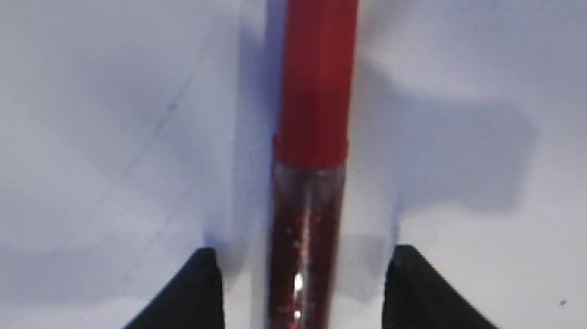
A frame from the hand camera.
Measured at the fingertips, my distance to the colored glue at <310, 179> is 26 mm.
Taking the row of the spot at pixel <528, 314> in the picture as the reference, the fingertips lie above it.
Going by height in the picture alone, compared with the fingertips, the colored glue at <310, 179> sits higher.
